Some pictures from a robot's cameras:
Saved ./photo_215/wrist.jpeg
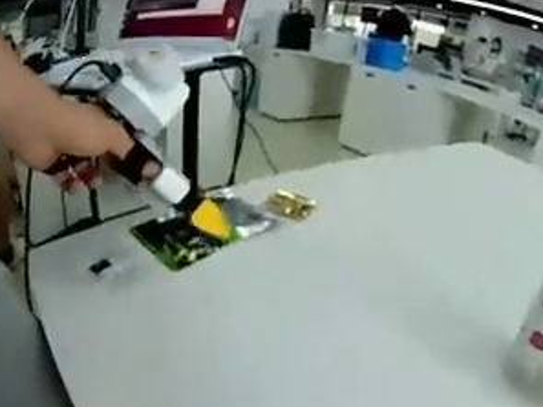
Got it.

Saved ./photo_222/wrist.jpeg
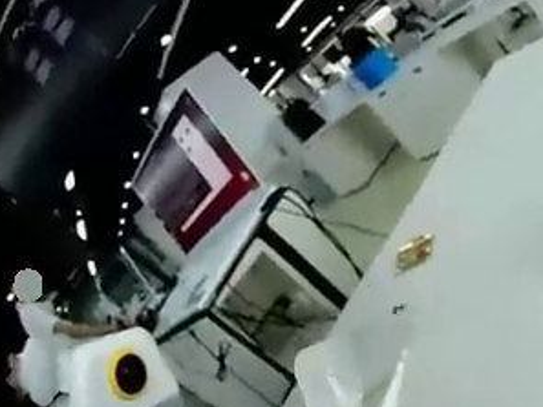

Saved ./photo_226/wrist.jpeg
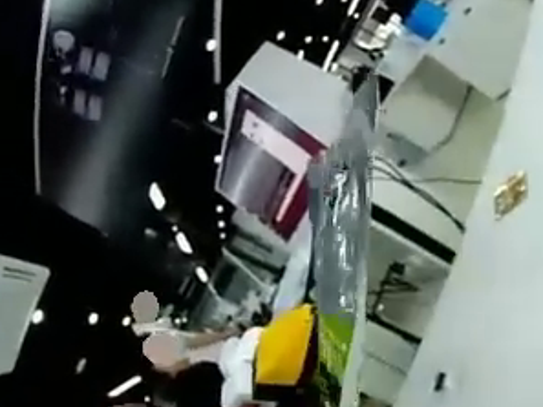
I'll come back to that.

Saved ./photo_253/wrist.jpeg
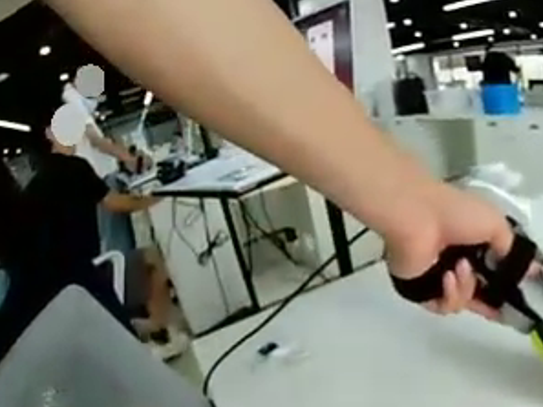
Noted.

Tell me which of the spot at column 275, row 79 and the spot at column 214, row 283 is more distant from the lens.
The spot at column 214, row 283 sits farther back.
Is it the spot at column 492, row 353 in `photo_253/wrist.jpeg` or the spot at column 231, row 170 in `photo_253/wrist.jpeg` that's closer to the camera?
Going with the spot at column 492, row 353 in `photo_253/wrist.jpeg`.
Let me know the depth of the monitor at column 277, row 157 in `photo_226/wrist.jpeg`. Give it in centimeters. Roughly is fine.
The camera is 71 cm from the monitor at column 277, row 157 in `photo_226/wrist.jpeg`.
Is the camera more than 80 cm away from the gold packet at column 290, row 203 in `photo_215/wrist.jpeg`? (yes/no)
No
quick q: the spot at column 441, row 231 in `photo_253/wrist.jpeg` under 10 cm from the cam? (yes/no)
No
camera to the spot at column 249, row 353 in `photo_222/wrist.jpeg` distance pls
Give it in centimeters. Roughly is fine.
Estimated at 167 cm.
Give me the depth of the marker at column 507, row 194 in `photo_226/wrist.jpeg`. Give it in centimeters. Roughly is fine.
Maybe 44 cm.
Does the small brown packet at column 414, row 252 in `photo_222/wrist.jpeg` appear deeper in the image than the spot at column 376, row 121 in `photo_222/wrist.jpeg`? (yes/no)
No
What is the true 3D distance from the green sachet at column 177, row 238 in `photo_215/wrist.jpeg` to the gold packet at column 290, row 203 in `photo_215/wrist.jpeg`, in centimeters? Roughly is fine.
I get 17 cm.
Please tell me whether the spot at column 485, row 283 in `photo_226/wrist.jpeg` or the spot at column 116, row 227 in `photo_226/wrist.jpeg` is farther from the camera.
It would be the spot at column 116, row 227 in `photo_226/wrist.jpeg`.
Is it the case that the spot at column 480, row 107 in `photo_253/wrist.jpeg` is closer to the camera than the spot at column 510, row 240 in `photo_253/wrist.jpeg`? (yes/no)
No
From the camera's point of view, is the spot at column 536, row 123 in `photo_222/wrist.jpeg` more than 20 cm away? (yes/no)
Yes
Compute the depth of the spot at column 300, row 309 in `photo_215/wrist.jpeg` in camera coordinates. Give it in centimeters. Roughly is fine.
About 34 cm from the camera.
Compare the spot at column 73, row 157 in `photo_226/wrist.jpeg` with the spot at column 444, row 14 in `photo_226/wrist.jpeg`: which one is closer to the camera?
That would be the spot at column 73, row 157 in `photo_226/wrist.jpeg`.
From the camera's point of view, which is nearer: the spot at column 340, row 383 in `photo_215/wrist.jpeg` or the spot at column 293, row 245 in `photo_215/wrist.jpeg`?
The closer one is the spot at column 340, row 383 in `photo_215/wrist.jpeg`.
